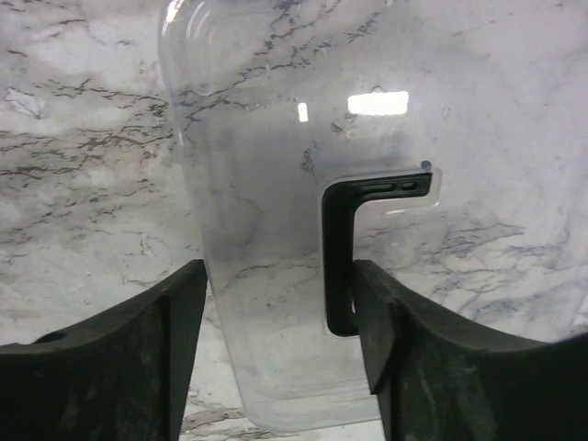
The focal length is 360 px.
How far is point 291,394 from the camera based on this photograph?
0.22 m

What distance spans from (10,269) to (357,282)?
14.6cm

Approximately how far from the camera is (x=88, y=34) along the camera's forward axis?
0.367 ft

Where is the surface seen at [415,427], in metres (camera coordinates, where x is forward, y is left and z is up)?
(0.081, -0.027, -0.047)

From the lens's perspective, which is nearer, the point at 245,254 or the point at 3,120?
the point at 3,120

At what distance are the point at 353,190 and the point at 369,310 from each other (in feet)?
0.17

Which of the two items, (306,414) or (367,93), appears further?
(306,414)

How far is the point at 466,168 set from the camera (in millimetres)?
150

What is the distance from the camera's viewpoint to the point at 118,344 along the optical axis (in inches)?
2.88

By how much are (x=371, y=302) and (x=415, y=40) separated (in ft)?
0.29

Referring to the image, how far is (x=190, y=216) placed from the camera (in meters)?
0.15

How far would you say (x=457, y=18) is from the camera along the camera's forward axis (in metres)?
0.12

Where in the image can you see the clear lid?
(276,137)

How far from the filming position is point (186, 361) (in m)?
0.12

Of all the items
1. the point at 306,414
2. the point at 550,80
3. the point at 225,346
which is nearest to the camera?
the point at 550,80

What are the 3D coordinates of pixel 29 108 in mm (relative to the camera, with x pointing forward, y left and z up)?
(121, 90, 38)

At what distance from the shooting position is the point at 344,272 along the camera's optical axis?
0.553 feet
